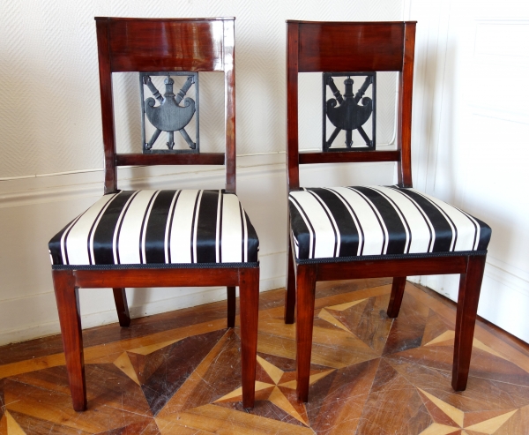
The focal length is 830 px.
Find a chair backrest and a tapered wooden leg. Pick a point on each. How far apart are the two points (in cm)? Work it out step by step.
Chair backrest: at (166, 57), depth ≈ 211.5 cm
Tapered wooden leg: at (70, 333), depth ≈ 189.6 cm
Difference across the image ≈ 69.6 cm
Depth difference = 211.5 - 189.6 = 21.9 cm
Total distance = √(difference across the image² + depth difference²) = √(69.6² + 21.9²) = 73.0 cm
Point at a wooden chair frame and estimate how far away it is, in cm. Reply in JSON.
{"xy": [160, 56], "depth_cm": 211.2}
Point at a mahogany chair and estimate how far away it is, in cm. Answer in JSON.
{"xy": [160, 215], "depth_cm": 188.5}
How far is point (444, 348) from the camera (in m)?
2.248
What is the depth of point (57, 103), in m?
2.204
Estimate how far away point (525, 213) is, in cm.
223.8
